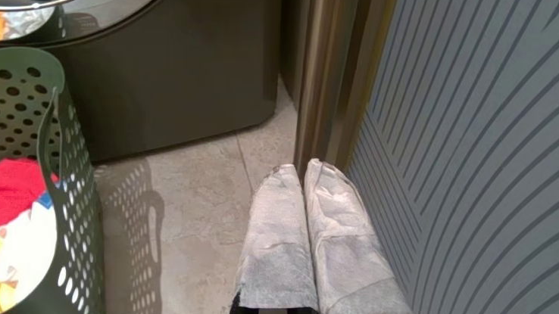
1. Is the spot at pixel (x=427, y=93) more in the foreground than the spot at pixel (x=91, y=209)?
Yes
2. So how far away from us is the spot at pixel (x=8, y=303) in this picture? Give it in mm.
Around 645 millimeters
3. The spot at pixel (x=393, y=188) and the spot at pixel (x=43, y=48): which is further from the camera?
The spot at pixel (x=43, y=48)
